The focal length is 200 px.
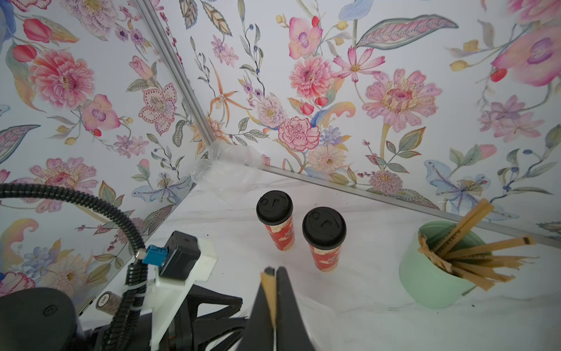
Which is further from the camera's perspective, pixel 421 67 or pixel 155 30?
pixel 155 30

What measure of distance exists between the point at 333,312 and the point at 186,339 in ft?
1.24

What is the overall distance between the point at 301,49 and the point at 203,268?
49.8 cm

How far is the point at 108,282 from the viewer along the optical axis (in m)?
0.67

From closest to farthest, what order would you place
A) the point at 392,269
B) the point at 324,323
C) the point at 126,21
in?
1. the point at 324,323
2. the point at 392,269
3. the point at 126,21

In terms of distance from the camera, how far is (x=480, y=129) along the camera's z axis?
41.7cm

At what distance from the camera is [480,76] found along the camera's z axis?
0.36 meters

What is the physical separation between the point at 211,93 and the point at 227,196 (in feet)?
1.21

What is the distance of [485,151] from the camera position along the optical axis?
1.440 feet

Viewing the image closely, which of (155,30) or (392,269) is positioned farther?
(155,30)

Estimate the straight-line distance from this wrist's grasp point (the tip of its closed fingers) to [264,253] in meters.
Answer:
0.51

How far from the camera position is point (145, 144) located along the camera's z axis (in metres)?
0.70

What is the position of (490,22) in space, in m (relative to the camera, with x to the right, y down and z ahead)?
(0.353, -0.220, 0.318)

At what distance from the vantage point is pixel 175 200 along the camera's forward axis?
84.7 centimetres

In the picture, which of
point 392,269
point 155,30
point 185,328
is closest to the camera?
point 185,328

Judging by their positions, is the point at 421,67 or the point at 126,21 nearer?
the point at 421,67

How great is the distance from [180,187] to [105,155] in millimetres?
297

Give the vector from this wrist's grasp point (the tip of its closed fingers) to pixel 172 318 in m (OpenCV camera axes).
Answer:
(-0.094, 0.078, 0.085)

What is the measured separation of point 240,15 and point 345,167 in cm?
51.4

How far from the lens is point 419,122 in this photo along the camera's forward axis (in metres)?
0.47

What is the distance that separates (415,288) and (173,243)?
490 mm

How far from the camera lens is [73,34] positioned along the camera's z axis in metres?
0.50

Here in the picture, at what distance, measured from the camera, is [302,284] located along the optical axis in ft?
1.64

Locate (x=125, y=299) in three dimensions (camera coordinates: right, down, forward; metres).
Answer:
(-0.128, 0.105, 0.169)

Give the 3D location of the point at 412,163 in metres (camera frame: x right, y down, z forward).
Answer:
(0.384, -0.011, 0.541)

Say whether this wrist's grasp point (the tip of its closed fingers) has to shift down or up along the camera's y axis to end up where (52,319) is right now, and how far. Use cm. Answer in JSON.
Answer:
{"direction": "down", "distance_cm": 4.5}

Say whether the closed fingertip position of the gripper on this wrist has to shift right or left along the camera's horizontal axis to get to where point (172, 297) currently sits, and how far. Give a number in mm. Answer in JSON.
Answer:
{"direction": "left", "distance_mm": 92}
